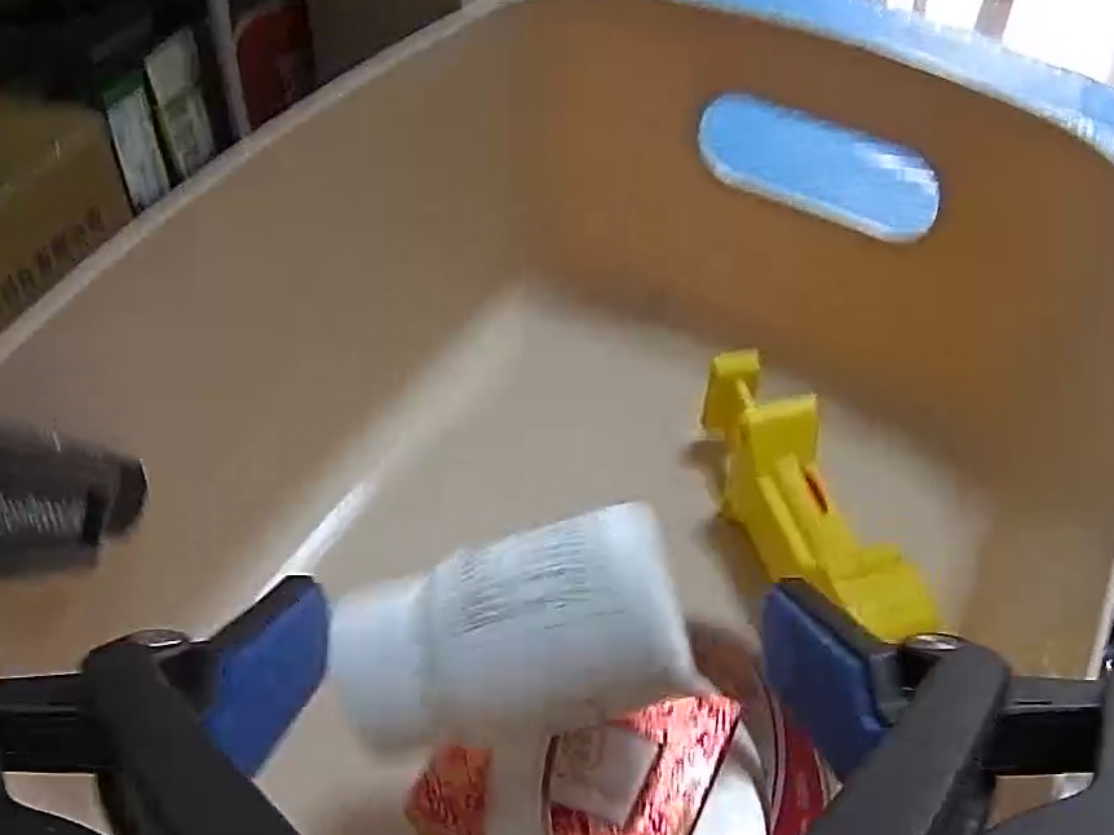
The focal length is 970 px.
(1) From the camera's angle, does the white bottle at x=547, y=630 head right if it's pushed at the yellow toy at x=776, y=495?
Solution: Yes.
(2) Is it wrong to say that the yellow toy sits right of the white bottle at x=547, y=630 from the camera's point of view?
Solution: No.
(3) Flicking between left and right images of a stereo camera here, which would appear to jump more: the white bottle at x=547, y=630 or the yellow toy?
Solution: The white bottle.
